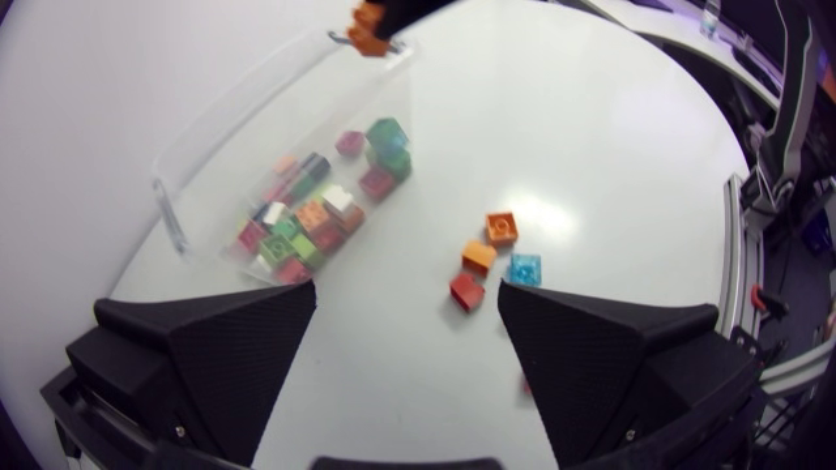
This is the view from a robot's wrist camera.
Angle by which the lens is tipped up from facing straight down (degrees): 28
